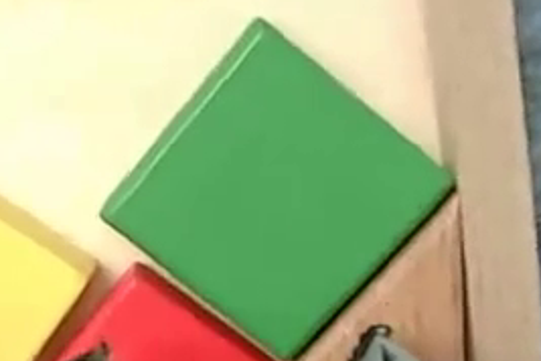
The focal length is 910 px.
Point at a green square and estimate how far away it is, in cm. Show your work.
Location: (276, 189)
Endpoints: (197, 293), (356, 98)
Size in the image = sqrt((356 - 197)^2 + (293 - 98)^2) = 252 px
Real size ≈ 3.5 cm
Depth = focal length * real size / size in the image = 910 * 3.5 / 252 = 12.6 cm
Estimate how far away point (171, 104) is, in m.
0.13
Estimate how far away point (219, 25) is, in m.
0.13
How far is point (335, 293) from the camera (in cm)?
12.9
